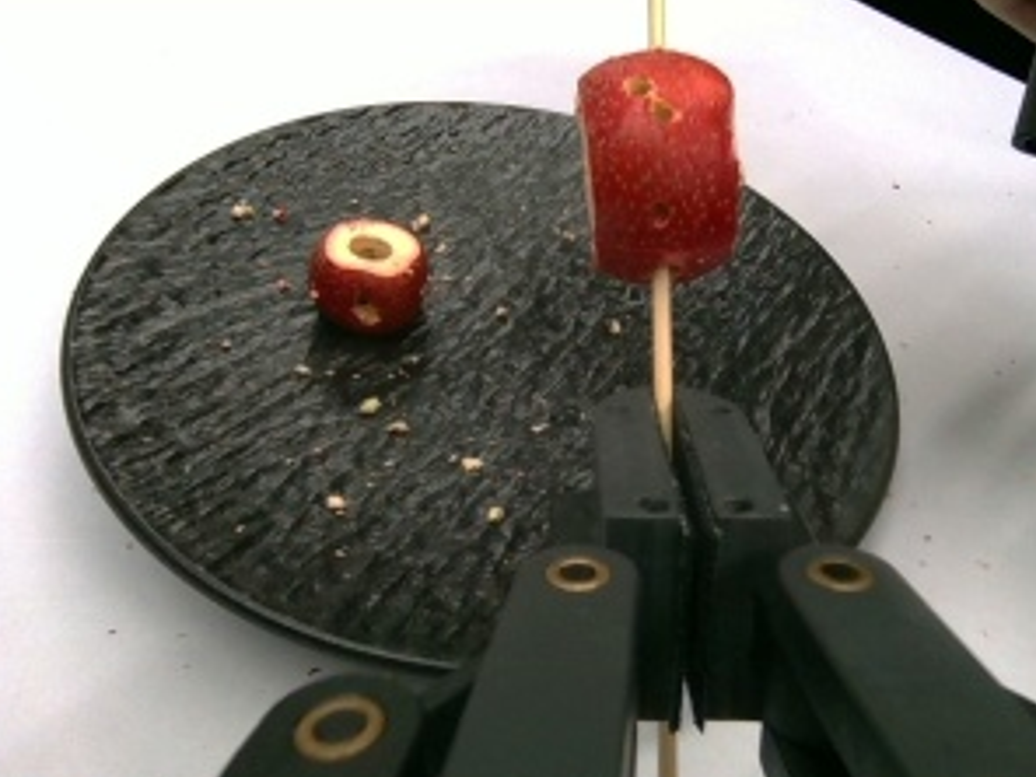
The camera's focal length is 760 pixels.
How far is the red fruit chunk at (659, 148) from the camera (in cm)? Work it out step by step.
Real size ~ 2.5 cm
Endpoints: (651, 50), (670, 266)
Size in pixels = sqrt((670 - 651)**2 + (266 - 50)**2) = 217 px
Depth = focal length * real size / size in pixels = 760 * 2.5 / 217 = 8.8 cm
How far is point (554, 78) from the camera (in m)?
0.339
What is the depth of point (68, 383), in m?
0.158
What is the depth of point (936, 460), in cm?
22.0
